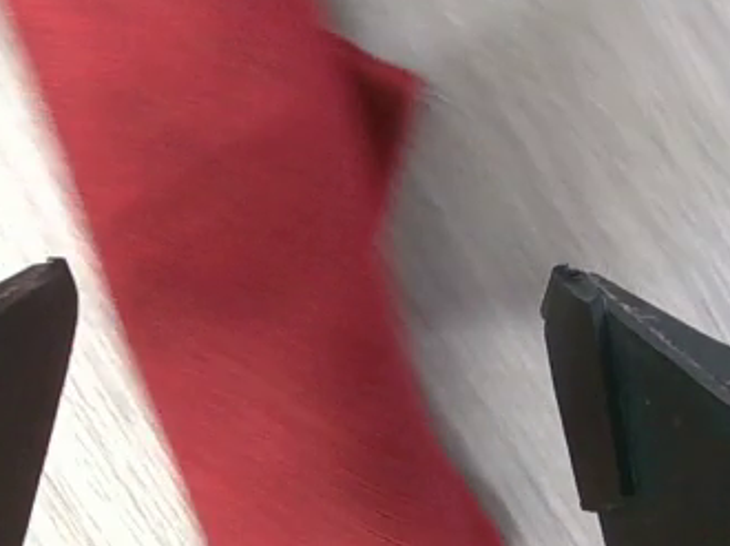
estimated depth of pixel [704, 405]:
9.7 cm
estimated depth of pixel [633, 151]:
19.5 cm
estimated depth of pixel [680, 511]:
10.5 cm
estimated depth of pixel [644, 40]:
18.9 cm
estimated depth of pixel [569, 111]:
19.4 cm
estimated depth of pixel [51, 160]:
20.5 cm
